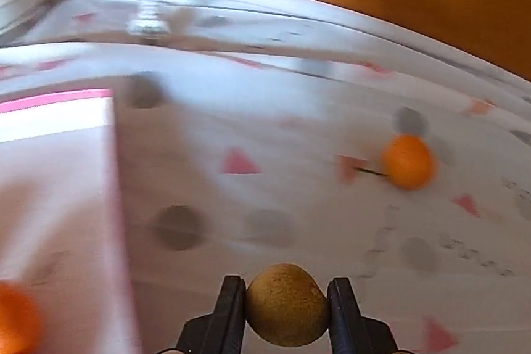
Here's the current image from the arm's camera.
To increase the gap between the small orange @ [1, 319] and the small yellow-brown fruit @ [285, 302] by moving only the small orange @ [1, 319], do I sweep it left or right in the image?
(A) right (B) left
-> B
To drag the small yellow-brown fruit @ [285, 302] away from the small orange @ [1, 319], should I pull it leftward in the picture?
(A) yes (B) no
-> B
